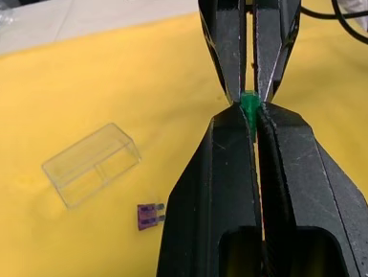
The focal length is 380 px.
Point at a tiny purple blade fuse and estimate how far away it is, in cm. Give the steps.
Location: (149, 216)
Endpoints: (150, 203), (150, 227)
Span in the image = 227 - 203 = 24 px
Physical span ≈ 1.6 cm
Distance from the camera = focal length · physical span / span in the image = 380 · 1.6 / 24 = 25.3 cm
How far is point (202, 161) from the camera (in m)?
0.073
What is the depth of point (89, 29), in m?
0.571
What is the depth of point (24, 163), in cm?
32.2
